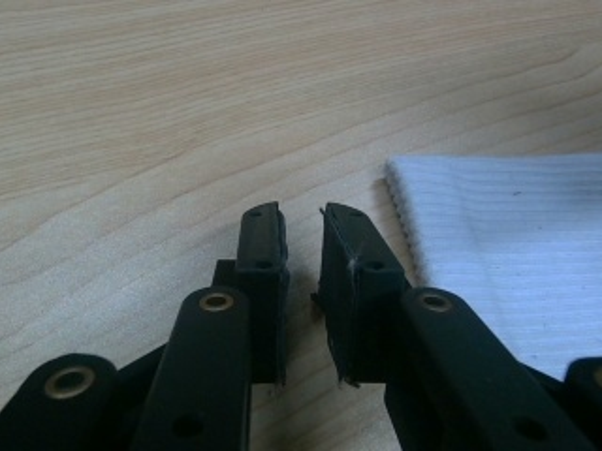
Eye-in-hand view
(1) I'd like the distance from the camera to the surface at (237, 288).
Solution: approximately 72 mm
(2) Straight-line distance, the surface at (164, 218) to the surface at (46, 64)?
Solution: approximately 77 mm
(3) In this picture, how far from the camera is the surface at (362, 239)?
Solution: approximately 84 mm
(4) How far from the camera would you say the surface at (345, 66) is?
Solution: approximately 153 mm
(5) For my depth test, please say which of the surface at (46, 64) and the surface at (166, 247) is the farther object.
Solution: the surface at (46, 64)
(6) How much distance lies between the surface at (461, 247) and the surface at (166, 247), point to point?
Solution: approximately 81 mm
